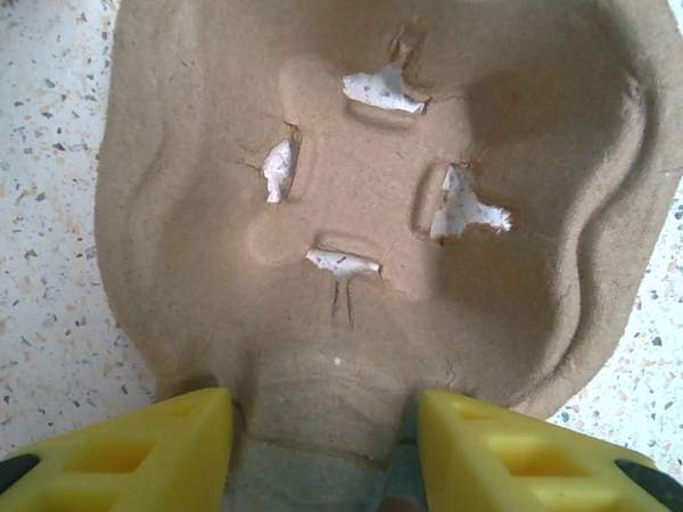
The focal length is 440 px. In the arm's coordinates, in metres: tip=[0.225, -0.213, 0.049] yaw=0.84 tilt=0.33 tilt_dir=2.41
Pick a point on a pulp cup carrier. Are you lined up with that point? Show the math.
Pulp cup carrier: pixel (388, 205)
Spot straight below the gripper: (324, 412)
Offset right in the picture ≈ 0.018 m
Offset up in the picture ≈ 0.042 m
Picture right, in the arm's axes = (cos(yaw), sin(yaw)) = (cos(0.84), sin(0.84)) = (0.667, 0.745)
Picture up, in the arm's axes = (-sin(yaw), cos(yaw)) = (-0.745, 0.667)
Move = offset right * picture right + offset up * picture up = 0.018 * (0.667, 0.745) + 0.042 * (-0.745, 0.667) = (-0.019, 0.041) m
New position = tip + move = (0.225, -0.213) + (-0.019, 0.041) = (0.206, -0.172) m
Length of the move = sqrt((-0.019)^2 + 0.041^2) = 0.045 m
Lined up (within 0.02 m)? 0.045 >= 0.02, so no
